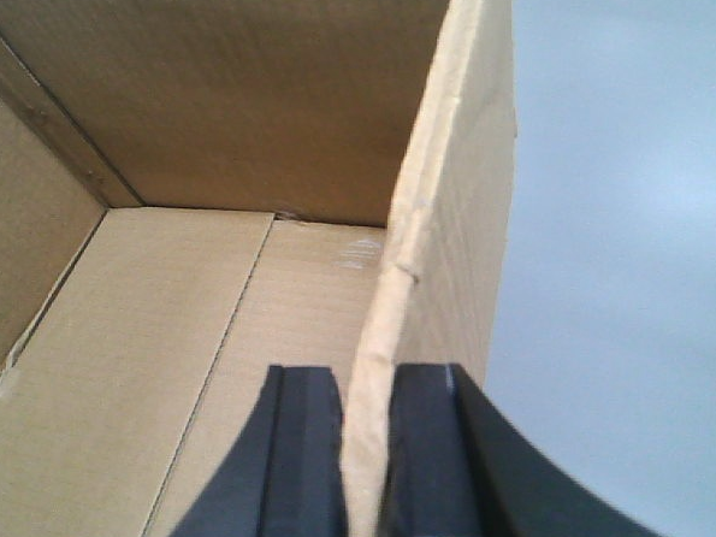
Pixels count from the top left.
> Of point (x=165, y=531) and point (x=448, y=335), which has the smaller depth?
point (x=448, y=335)
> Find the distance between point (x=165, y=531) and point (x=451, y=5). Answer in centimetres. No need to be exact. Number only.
28
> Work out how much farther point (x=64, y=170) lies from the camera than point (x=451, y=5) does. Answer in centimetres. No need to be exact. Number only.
26
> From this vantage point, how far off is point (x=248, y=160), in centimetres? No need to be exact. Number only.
34
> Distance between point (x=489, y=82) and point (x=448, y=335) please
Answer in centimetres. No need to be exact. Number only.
6
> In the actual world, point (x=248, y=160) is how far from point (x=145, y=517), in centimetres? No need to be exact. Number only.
19
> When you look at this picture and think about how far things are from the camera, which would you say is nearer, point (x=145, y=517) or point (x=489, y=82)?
point (x=489, y=82)
